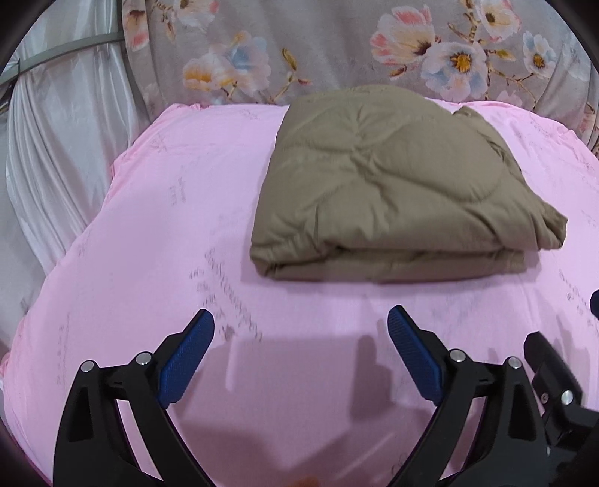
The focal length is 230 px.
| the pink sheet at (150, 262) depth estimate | 0.21m. |
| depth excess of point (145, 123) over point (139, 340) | 0.36m. |
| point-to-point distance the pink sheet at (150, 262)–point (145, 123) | 0.57m. |
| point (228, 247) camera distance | 0.21m. |
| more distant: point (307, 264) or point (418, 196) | Point (307, 264). |
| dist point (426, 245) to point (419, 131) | 0.09m. |
